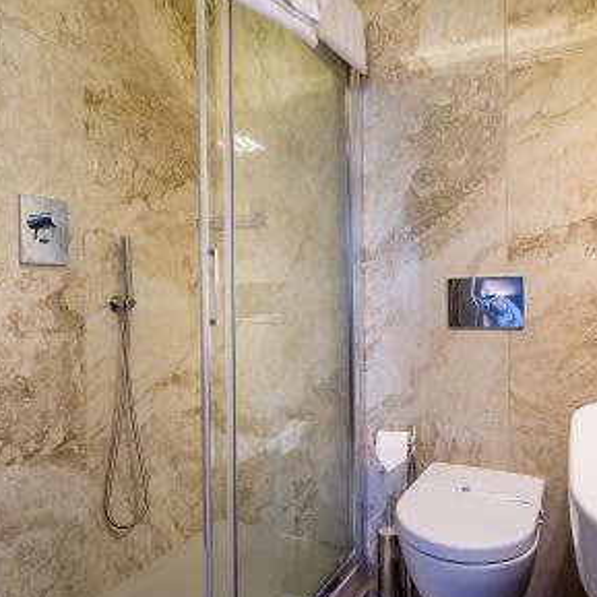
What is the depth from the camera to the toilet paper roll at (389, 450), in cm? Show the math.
Opposite edges: (389, 430), (389, 472)
Actual size parallel to the image plane ≈ 14.2 cm
Size in pixels = 472 − 430 = 42 px
Focal length ≈ 500 px
Distance from the camera = focal length × actual size / size in pixels = 500 × 14.2 / 42 = 169.0 cm
